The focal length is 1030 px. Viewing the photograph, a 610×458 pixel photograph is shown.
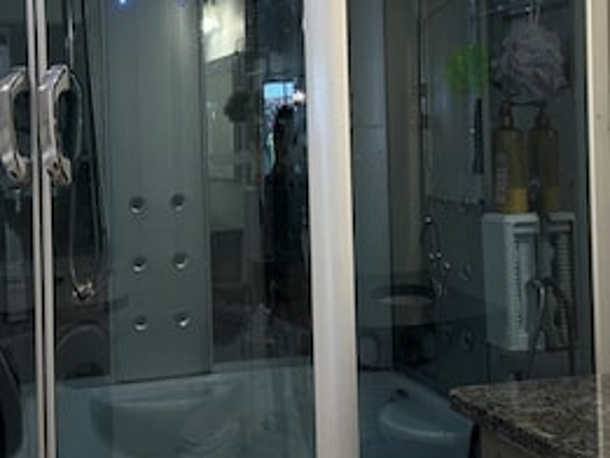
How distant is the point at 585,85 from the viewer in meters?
2.11

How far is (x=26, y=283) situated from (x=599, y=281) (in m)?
1.20

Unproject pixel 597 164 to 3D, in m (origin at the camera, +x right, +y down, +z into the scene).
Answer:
(0.61, -0.13, 2.12)

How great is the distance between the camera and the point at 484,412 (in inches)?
59.0

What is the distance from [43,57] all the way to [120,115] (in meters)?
0.20

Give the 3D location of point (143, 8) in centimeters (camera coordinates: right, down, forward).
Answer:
(-34, -46, 214)

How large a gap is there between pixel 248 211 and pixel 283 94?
25 centimetres

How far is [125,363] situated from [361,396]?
1.85 ft

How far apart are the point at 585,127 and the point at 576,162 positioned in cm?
8

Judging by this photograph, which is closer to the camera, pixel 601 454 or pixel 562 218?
pixel 601 454

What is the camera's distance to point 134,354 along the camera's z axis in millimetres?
2272

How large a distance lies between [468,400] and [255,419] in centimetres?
69

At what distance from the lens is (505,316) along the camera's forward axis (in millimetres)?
2146

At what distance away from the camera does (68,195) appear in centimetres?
213

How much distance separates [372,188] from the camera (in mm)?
2014

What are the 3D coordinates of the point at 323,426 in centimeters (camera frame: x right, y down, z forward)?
(4, 38, 200)

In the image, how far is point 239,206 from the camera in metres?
2.11

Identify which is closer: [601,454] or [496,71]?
[601,454]

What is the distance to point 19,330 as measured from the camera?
2253 mm

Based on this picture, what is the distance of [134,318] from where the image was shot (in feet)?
7.38
